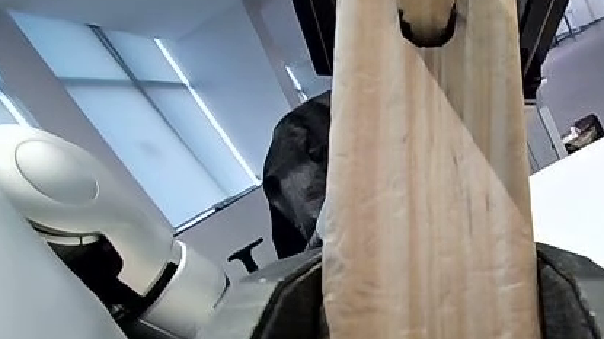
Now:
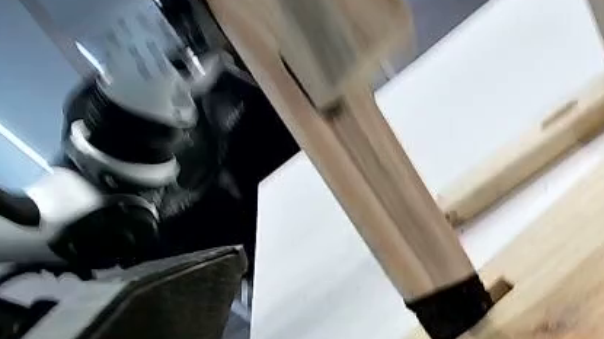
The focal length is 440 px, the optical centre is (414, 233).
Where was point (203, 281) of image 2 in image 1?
on the gripper
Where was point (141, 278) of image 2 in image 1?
on the gripper
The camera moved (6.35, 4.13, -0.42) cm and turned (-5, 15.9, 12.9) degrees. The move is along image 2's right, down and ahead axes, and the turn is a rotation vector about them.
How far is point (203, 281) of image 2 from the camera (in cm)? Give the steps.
Match in image 1: it moves with the camera, so can't triangulate
Estimated depth ≈ 8.1 cm
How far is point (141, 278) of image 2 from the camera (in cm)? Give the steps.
Match in image 1: it moves with the camera, so can't triangulate
Estimated depth ≈ 6.8 cm
